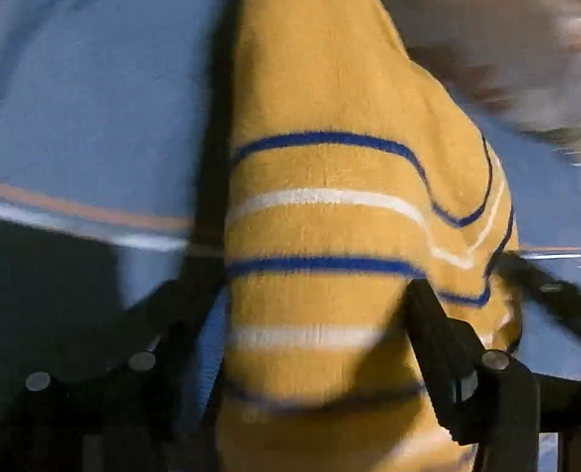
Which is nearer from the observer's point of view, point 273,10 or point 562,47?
point 273,10

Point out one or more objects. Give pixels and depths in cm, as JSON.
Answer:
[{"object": "blue plaid bedspread", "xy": [48, 93], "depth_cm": 14.6}, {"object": "folded yellow knit garment", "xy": [341, 167], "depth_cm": 11.4}]

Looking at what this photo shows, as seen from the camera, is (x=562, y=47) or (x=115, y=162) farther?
(x=562, y=47)

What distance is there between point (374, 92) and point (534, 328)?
328 millimetres

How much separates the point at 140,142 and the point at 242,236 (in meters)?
0.090

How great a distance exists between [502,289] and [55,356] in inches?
9.33

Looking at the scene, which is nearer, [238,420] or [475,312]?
[238,420]

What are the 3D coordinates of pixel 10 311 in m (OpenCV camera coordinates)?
(-0.123, 0.038, 0.130)

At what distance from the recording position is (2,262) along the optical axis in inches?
5.15

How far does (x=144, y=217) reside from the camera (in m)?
0.166

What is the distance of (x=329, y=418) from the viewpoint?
101mm

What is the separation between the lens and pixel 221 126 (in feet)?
0.625

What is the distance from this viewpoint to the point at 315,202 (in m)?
0.111

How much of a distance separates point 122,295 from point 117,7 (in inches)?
6.11

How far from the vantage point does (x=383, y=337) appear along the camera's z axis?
10.5 cm

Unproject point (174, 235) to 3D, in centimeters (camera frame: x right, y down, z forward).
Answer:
(-5.5, 0.0, 17.2)

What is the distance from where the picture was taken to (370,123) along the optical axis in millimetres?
120

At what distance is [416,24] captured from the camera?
25.5 centimetres
